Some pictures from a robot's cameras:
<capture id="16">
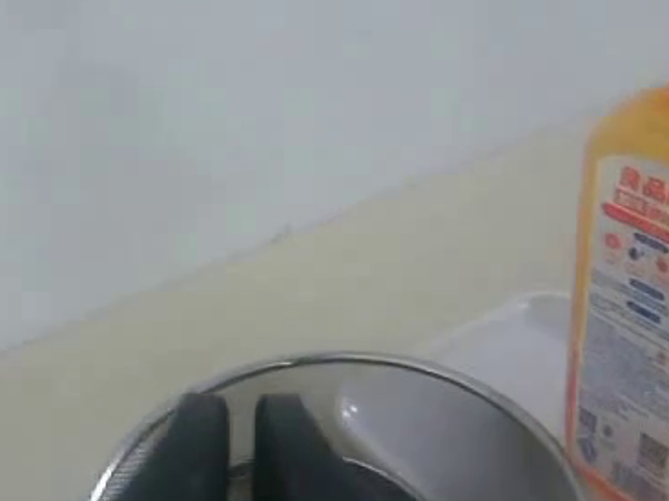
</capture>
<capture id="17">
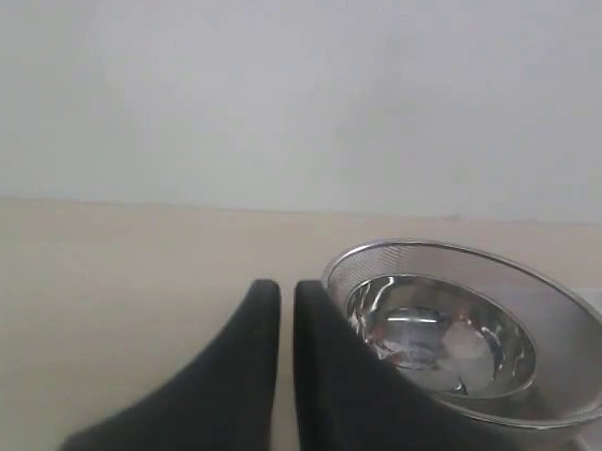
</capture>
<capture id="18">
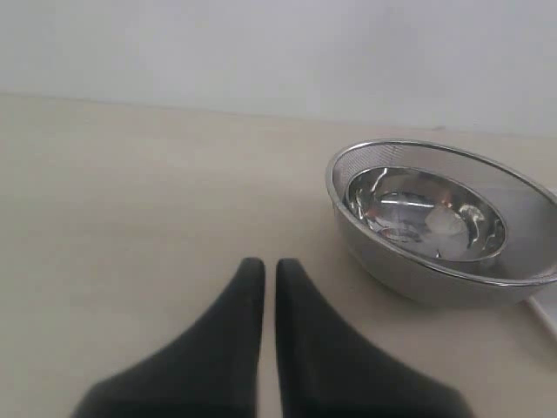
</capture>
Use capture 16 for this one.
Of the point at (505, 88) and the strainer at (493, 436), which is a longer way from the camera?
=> The point at (505, 88).
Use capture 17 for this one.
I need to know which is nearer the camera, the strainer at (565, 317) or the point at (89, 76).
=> The strainer at (565, 317).
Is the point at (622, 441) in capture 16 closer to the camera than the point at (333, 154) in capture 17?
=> Yes.
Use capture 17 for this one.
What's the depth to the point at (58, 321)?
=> 44.9 cm.
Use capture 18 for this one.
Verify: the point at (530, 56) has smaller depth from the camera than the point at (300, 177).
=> No.
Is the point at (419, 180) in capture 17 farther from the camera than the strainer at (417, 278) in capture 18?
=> Yes.
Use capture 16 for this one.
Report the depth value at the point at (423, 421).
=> 46.8 cm.
